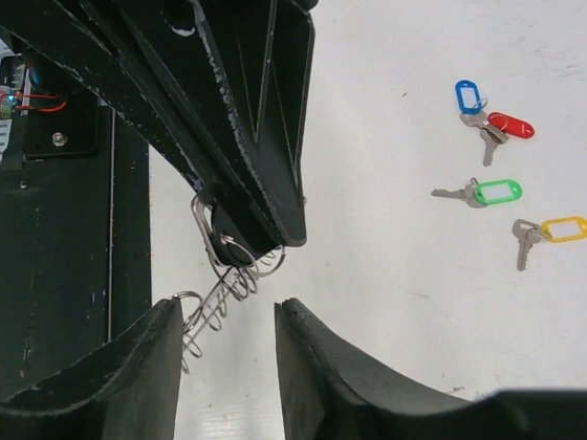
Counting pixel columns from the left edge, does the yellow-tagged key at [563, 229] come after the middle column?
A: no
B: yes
B
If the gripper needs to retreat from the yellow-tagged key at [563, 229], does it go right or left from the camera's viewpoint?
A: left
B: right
A
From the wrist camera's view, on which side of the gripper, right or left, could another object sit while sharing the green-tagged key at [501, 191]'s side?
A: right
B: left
A
